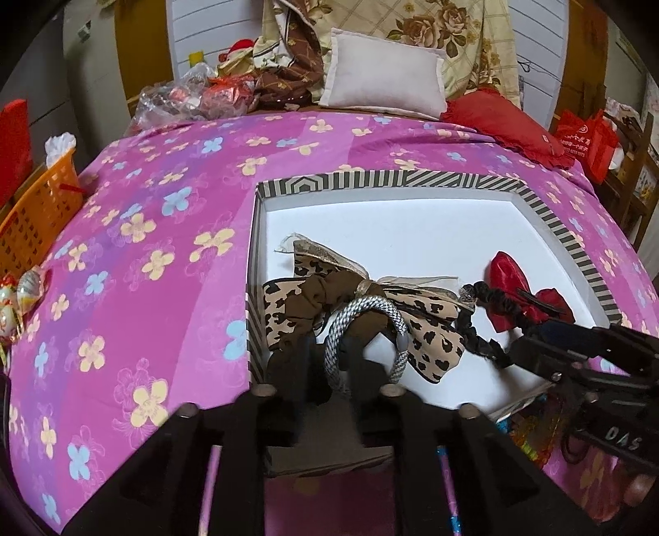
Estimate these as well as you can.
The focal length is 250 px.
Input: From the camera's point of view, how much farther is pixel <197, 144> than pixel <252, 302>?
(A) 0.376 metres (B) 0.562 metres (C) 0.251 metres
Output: (C)
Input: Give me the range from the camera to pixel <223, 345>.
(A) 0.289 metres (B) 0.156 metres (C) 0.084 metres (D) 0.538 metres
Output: (B)
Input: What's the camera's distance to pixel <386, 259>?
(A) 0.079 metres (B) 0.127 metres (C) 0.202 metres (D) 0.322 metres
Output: (C)
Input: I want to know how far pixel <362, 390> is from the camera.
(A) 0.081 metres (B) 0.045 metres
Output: (A)
